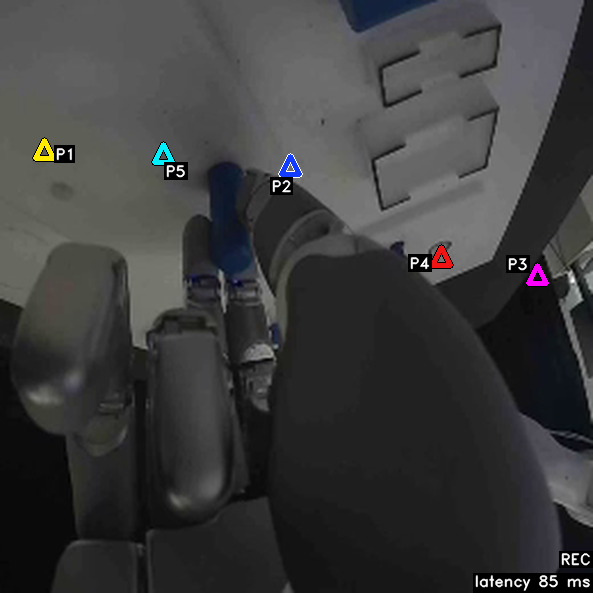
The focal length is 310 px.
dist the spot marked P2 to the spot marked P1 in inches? 4.5 inches
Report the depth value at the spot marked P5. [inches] 4.4 inches
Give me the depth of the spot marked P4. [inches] 10.8 inches
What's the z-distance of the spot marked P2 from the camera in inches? 6.0 inches
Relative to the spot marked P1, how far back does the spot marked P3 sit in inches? 48.0 inches
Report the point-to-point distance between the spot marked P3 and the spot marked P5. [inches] 69.8 inches
